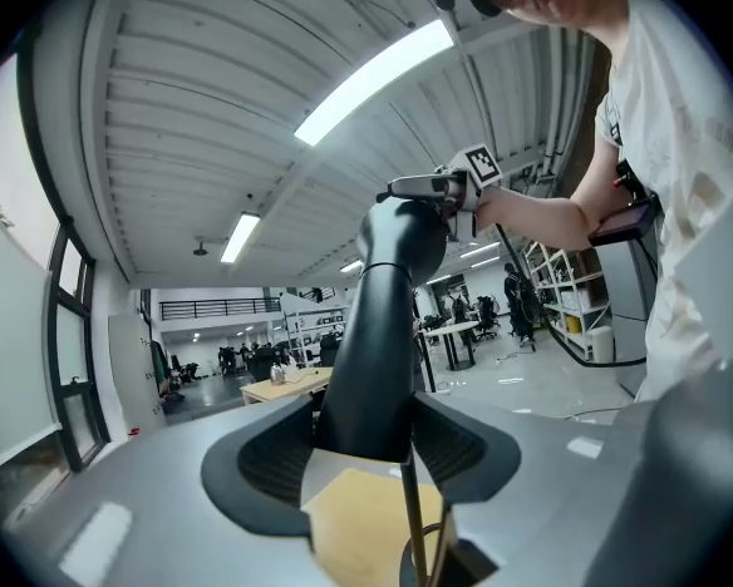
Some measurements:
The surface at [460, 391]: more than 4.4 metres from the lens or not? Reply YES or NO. NO
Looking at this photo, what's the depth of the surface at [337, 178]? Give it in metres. About 2.020 metres.
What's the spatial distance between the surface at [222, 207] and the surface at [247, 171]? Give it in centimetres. Straight line: 65.1 centimetres.
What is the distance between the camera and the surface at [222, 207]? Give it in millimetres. That's 1834 millimetres.
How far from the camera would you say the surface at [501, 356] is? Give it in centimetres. The surface at [501, 356] sits about 312.3 centimetres away.
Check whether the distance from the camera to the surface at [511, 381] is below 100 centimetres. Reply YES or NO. NO
